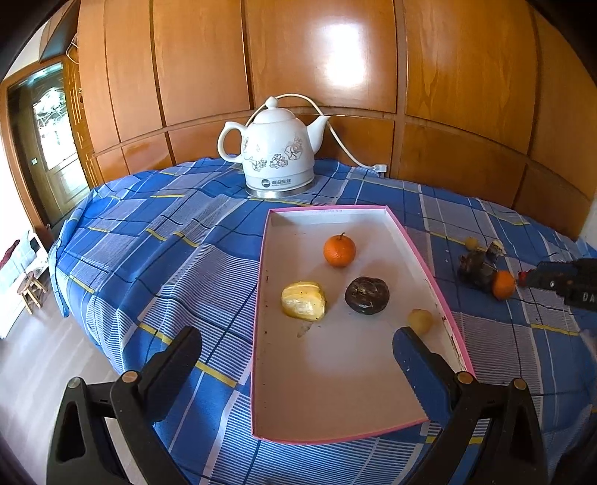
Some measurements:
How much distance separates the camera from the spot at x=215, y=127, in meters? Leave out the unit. 0.599
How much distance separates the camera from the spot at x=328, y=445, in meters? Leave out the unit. 0.140
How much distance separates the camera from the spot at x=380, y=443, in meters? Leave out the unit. 0.136
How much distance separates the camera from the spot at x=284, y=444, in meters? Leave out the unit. 0.147
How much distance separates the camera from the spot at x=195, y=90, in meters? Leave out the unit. 0.518
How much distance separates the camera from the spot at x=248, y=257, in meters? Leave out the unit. 0.313
